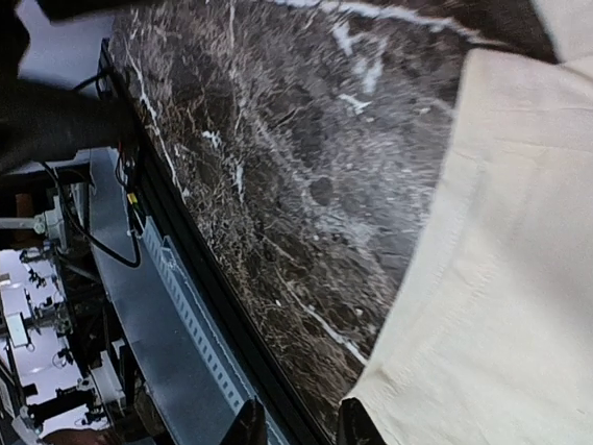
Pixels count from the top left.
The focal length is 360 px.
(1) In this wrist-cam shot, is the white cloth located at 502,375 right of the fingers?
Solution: yes
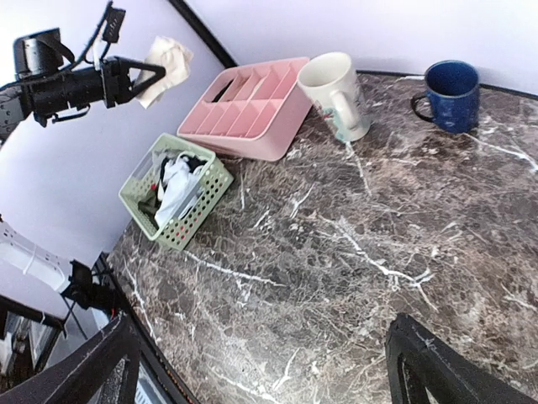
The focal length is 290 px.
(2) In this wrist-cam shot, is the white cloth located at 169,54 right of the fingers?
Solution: no
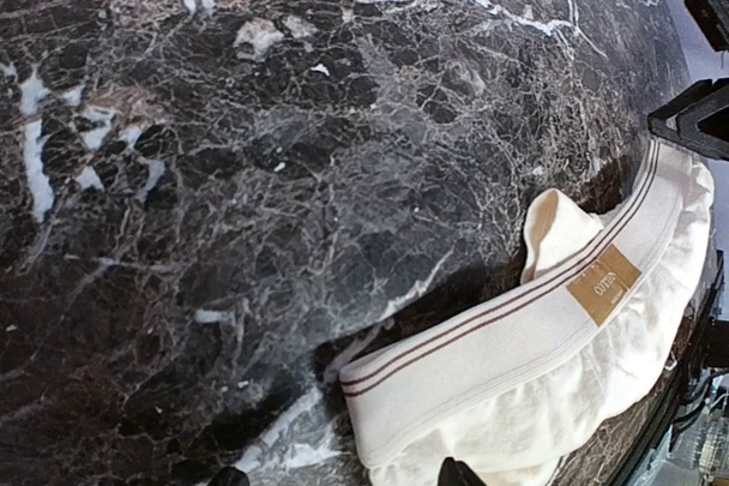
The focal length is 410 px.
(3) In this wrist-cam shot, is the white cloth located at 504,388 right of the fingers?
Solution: yes
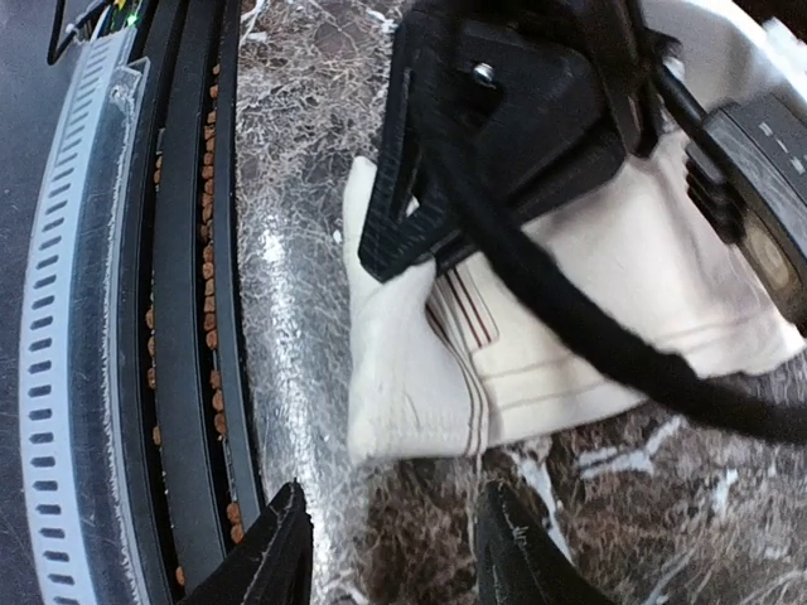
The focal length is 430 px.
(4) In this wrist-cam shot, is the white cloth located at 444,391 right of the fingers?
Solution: yes
